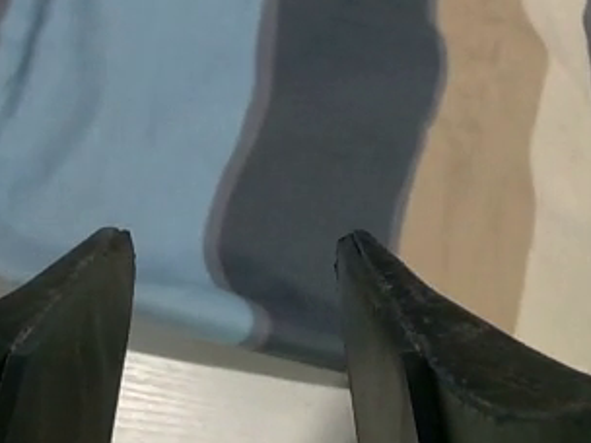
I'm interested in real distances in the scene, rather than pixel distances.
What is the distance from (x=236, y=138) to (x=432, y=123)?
0.473ft

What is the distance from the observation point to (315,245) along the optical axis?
1.050 feet

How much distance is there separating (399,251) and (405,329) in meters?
0.275

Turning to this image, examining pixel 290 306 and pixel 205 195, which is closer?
pixel 205 195

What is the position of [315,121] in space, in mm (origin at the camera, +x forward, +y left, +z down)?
(331, -9, -44)

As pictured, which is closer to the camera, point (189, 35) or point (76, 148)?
point (76, 148)

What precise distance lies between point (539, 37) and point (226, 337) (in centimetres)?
36.3

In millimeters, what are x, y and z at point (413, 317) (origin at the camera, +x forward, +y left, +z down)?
(98, -15, 12)

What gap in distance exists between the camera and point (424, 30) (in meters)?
0.412

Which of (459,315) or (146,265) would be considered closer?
(459,315)

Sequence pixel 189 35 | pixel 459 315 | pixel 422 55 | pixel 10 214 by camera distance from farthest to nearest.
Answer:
1. pixel 422 55
2. pixel 189 35
3. pixel 10 214
4. pixel 459 315

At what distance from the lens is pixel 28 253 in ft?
0.724

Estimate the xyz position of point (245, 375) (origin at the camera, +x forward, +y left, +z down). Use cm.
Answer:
(28.8, 1.9, 5.7)

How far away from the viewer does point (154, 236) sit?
10.12 inches

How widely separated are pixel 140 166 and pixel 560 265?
12.56 inches

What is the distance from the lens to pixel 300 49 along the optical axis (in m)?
0.332

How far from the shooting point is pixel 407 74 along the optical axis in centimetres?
39.1

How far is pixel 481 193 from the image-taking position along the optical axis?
42.6 cm

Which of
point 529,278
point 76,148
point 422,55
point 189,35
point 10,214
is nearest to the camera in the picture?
point 10,214

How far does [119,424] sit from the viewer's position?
0.245 m

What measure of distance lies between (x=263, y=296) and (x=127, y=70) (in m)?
0.098

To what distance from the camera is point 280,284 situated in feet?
0.984

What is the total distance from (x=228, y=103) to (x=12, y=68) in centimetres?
9.0
